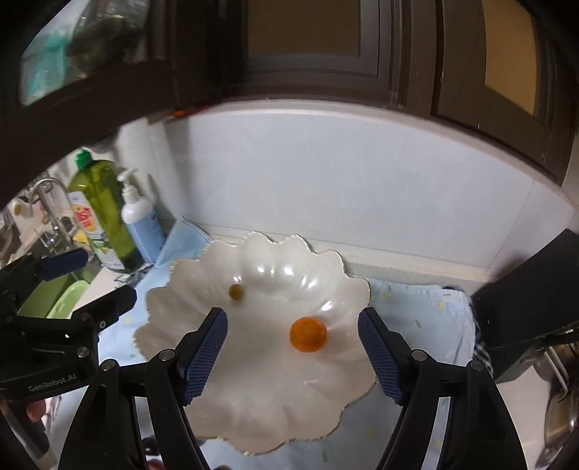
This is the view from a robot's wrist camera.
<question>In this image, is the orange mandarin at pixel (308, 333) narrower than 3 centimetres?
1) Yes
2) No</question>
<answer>2)</answer>
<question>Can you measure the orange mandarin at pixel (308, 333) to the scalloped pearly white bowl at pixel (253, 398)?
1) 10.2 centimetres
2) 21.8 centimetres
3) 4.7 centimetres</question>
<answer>1)</answer>
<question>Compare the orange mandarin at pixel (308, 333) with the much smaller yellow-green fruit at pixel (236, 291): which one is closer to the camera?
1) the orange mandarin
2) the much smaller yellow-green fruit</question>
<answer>1)</answer>
